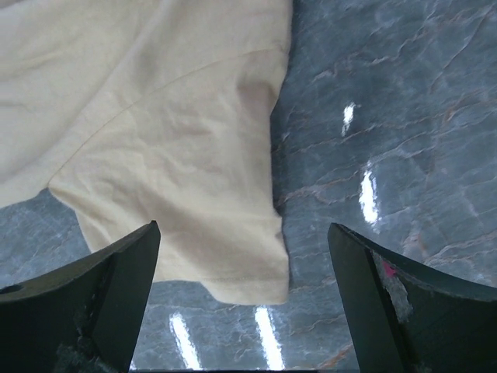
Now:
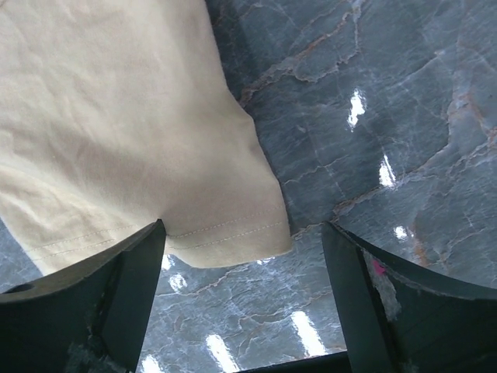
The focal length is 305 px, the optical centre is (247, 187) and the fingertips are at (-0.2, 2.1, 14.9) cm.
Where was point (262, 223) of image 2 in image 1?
[272, 281]
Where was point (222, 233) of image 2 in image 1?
[244, 284]
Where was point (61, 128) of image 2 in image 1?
[147, 189]
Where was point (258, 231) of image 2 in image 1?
[268, 287]
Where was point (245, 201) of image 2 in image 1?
[263, 265]
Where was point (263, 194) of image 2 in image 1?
[276, 262]
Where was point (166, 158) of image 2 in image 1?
[216, 224]
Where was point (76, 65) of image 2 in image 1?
[170, 154]
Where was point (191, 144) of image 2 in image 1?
[235, 220]
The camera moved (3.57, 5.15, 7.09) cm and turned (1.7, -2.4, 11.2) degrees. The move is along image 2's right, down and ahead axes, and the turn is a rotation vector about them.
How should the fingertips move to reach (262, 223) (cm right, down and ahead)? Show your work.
Same point in image 1: (272, 281)
Lens distortion: small
Without the rotation = (272, 281) rotated by (-1.7, 2.4, -11.2) degrees = (304, 283)
Parallax in y = 283 - 223 = 60 px
Pixels from centre = 283 - 187 = 96 px
Depth = (focal length * move down - pixels from centre * move ahead) / parallax = (305 * 5.15 - 96 * 7.09) / 60 = (1570.75 - 680.64) / 60 = 890.11 / 60 = 14.8 cm
Right of the camera = (x - centre x) * depth / focal length = (262 - 247) * 14.8 / 305 = 0.7 cm
Down from the camera = (y - centre y) * depth / focal length = (223 - 187) * 14.8 / 305 = 1.7 cm
Offset = (right, down, depth) - fingertips = (0.7, 1.7, 14.8) - (-0.2, 2.1, 14.9) = (0.9, -0.4, -0.1) cm
Is that point where the fingertips would close? yes
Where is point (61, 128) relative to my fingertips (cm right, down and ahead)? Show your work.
Same point in image 1: (147, 189)
Lens distortion: small
Without the rotation = (147, 189) rotated by (-1.7, 2.4, -11.2) degrees = (164, 216)
Parallax in x = 164 - 61 = 103 px
Pixels from centre = 164 - 247 = -83 px
Depth = (focal length * move right - pixels from centre * move ahead) / parallax = (305 * 3.57 - (-83) * 7.09) / 103 = (1088.85 - (-588.47)) / 103 = 1677.32 / 103 = 16.3 cm
Right of the camera = (x - centre x) * depth / focal length = (61 - 247) * 16.3 / 305 = -9.9 cm
Down from the camera = (y - centre y) * depth / focal length = (128 - 187) * 16.3 / 305 = -3.2 cm
Offset = (right, down, depth) - fingertips = (-9.9, -3.2, 16.3) - (-0.2, 2.1, 14.9) = (-9.7, -5.3, 1.4) cm
Is that point where the fingertips would close? no
